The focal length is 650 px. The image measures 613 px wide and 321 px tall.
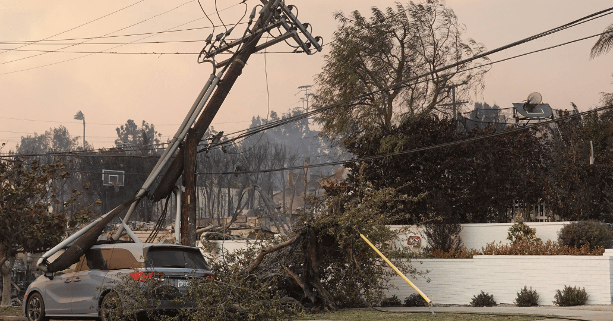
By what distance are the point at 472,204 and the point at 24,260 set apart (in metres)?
17.4

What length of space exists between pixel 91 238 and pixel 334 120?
552 inches

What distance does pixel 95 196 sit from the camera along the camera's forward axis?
69.0 m

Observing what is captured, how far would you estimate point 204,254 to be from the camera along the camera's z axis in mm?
23780

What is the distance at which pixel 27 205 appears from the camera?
21.1m

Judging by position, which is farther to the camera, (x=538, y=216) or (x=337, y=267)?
(x=538, y=216)

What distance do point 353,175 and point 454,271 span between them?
7.50m

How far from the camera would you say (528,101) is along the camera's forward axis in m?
26.5

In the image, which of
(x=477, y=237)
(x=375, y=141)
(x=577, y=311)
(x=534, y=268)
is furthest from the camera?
(x=375, y=141)

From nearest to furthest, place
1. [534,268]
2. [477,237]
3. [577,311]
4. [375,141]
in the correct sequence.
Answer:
[577,311]
[534,268]
[477,237]
[375,141]

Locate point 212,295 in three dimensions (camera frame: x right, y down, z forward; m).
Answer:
(-1.89, 2.71, 13.06)

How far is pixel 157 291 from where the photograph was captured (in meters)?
12.7

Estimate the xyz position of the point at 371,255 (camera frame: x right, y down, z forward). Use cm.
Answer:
(159, 232, 1580)

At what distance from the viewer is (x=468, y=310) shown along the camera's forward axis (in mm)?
14971

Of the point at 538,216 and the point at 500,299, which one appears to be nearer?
the point at 500,299

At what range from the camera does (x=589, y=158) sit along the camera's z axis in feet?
88.0

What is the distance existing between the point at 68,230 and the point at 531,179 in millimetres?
15915

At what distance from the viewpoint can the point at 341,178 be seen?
58665 millimetres

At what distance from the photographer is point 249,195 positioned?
2726 inches

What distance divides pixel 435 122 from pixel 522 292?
835 cm

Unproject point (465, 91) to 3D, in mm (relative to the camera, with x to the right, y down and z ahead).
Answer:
(7149, -3087, 28903)

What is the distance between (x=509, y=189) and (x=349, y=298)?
8.06 meters

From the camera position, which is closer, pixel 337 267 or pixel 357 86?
pixel 337 267
